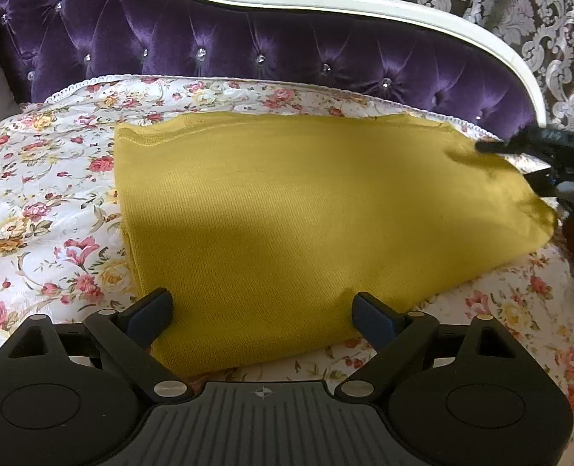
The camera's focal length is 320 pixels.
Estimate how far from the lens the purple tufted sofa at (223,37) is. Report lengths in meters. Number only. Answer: 0.395
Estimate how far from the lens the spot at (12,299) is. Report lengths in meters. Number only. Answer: 0.113
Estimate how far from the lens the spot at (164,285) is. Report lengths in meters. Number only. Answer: 0.139
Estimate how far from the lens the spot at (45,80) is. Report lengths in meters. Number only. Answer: 0.351
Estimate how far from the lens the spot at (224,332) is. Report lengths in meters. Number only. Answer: 0.127
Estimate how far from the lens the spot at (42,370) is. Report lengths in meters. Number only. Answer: 0.051
